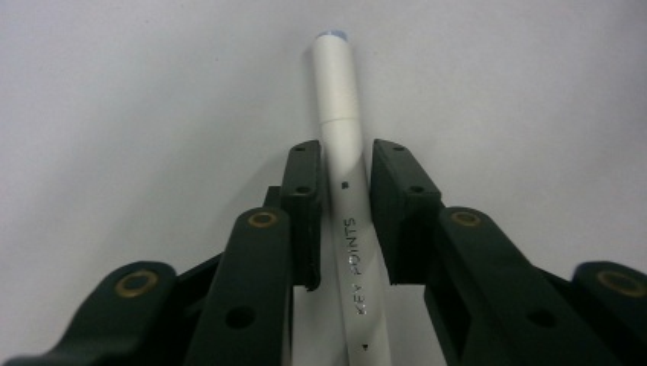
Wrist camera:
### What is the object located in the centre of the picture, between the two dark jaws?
It is a white pen or marker with a cap.

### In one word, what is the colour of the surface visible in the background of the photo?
White

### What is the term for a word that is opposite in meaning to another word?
An antonym

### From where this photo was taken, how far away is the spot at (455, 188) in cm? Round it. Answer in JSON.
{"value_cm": 11}

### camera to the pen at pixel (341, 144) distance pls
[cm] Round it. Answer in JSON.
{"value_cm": 9}

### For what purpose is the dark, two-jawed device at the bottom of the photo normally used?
It is normally used for grasping and holding objects.

